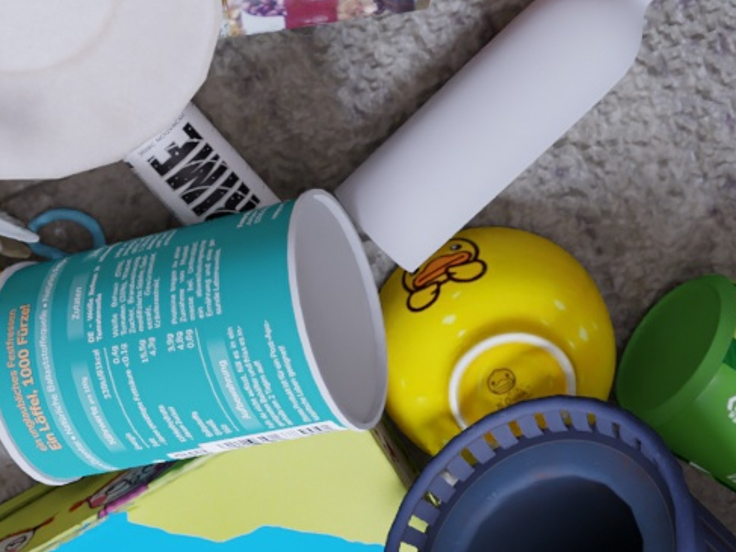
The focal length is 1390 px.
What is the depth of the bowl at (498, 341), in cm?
64.5
